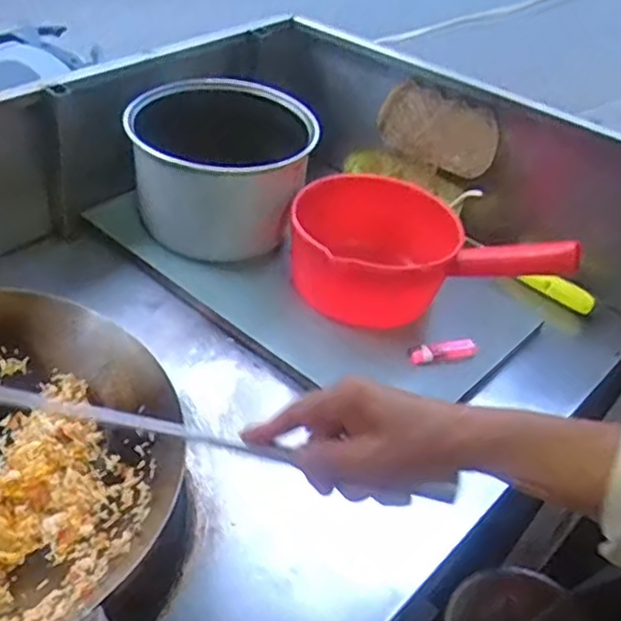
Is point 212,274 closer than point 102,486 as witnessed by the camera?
No

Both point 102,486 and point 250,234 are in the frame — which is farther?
point 250,234

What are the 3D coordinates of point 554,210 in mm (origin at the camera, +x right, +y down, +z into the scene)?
(326, -130, 958)

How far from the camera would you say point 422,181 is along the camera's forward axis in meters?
0.956

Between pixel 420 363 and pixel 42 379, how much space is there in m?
0.397

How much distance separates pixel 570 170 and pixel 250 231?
1.347ft

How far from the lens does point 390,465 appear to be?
38.7 cm

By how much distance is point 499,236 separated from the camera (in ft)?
3.180

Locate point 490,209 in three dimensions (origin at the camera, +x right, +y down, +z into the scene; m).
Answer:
(0.238, -0.131, 0.945)

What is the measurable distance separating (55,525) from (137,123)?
0.493m

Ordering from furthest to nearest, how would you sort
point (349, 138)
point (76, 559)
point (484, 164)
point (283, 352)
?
point (349, 138), point (484, 164), point (283, 352), point (76, 559)

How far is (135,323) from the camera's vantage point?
765 mm

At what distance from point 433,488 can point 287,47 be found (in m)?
0.722

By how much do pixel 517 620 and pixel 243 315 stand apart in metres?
0.841

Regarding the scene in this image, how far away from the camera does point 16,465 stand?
0.556m

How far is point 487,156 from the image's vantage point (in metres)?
0.901

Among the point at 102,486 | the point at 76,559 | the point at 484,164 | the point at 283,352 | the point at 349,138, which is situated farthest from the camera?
the point at 349,138

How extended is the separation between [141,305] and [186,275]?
65 mm

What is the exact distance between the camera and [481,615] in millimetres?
1210

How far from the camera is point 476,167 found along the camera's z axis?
92.6 centimetres

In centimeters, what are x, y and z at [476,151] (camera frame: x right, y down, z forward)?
(20.7, -19.9, 90.6)

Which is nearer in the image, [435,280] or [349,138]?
[435,280]

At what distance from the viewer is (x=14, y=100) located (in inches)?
28.12
